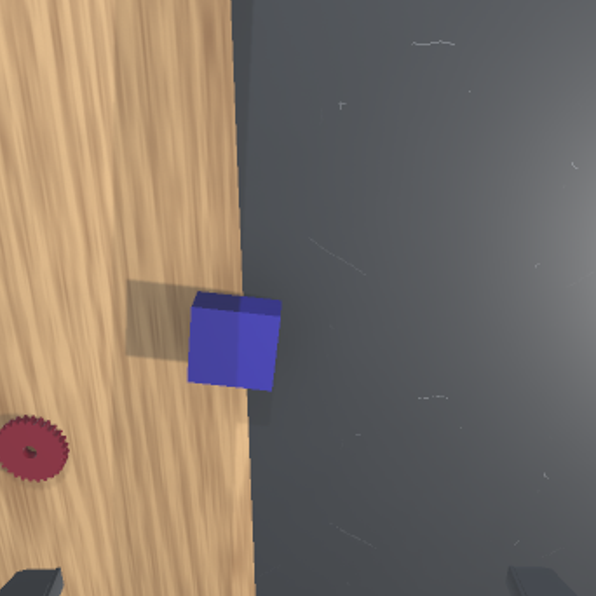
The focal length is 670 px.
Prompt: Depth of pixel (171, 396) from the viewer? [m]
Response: Approx. 0.381m.

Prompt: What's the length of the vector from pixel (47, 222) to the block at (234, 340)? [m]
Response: Approx. 0.114m.

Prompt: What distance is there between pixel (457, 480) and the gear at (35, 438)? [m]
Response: Approx. 0.254m.

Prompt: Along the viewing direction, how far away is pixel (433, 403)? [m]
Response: Approx. 0.384m.

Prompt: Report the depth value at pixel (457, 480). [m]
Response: Approx. 0.401m.

